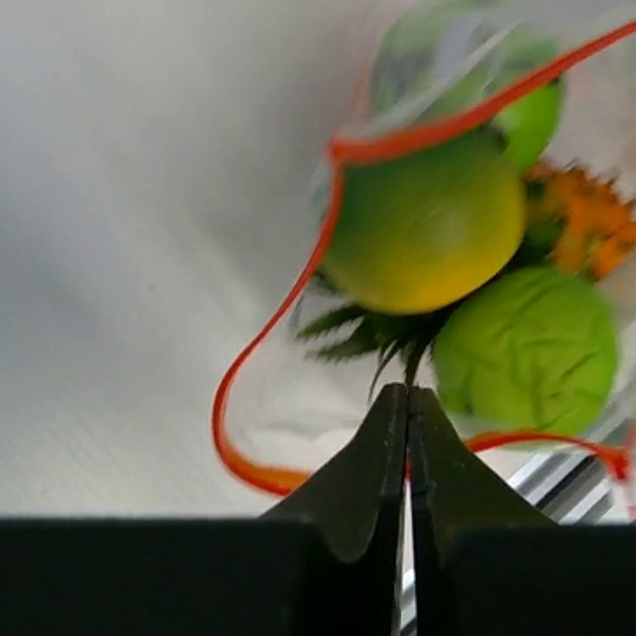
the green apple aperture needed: 7 cm
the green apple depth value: 24 cm
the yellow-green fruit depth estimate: 21 cm
